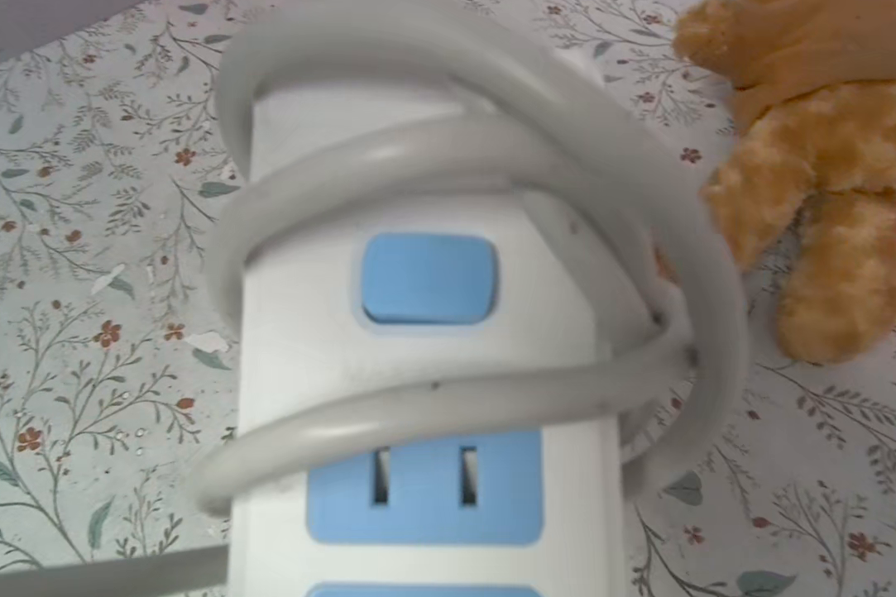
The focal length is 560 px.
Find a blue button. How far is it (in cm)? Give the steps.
Location: (428, 274)
Opposite edges: (362, 277), (496, 279)
Apparent size = √((496 - 362)² + (279 - 277)²) = 134 px
Actual size ≈ 1.9 cm
Distance = focal length × actual size / apparent size = 560 × 1.9 / 134 = 7.9 cm
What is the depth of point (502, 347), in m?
0.077
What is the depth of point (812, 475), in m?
0.321
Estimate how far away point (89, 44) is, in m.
0.554
